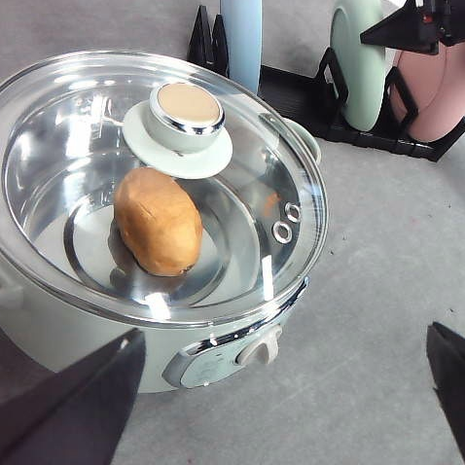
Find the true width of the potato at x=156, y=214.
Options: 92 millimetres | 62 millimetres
62 millimetres

